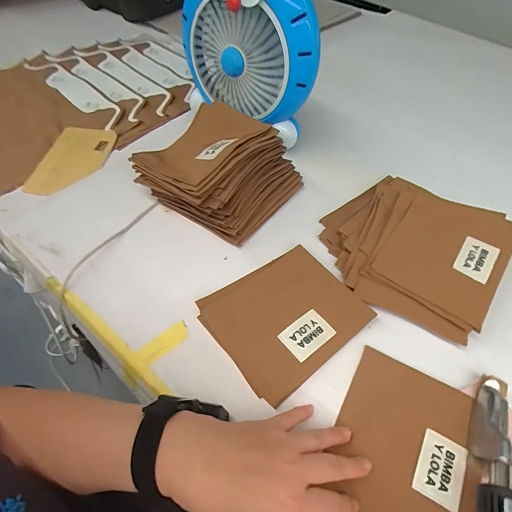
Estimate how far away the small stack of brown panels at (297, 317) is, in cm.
42.0
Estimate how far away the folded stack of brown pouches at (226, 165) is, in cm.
52.3
